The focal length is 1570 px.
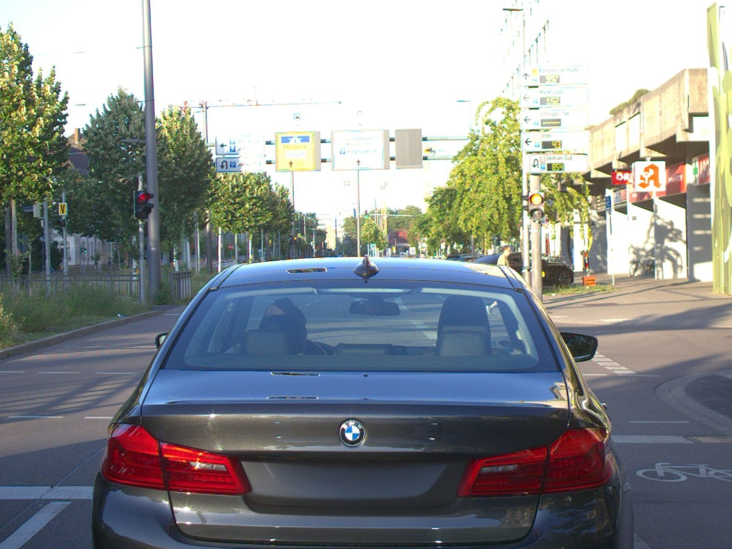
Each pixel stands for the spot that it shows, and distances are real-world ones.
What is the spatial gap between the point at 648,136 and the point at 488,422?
54428mm

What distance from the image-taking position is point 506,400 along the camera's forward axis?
4679mm

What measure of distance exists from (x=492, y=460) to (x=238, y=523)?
0.77 metres

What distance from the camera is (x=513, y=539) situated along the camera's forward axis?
460 cm

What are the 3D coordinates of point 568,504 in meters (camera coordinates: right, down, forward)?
(0.61, 0.68, 4.71)

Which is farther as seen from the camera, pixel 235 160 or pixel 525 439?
pixel 235 160

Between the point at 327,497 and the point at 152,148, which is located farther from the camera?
the point at 152,148

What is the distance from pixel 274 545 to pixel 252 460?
0.86ft

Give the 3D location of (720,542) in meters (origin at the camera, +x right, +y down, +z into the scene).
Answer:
(1.88, 1.41, 8.35)

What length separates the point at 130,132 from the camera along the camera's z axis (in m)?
51.4

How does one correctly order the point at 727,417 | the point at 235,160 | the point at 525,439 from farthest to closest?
the point at 235,160
the point at 727,417
the point at 525,439

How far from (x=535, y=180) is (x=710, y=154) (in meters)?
8.11

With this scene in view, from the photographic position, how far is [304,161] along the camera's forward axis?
7513cm

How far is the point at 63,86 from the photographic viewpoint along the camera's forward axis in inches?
1360

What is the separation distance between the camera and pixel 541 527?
4.60 meters

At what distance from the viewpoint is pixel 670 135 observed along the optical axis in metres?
53.2

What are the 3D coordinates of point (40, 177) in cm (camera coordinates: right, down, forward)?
(-721, -213, 3464)

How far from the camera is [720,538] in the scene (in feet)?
27.8

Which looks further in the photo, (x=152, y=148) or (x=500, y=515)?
(x=152, y=148)

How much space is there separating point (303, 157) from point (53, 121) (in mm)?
41411

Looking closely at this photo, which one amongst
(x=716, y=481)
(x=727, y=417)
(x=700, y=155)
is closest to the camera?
(x=716, y=481)

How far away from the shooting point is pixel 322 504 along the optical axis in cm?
464

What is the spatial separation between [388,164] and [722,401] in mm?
59609
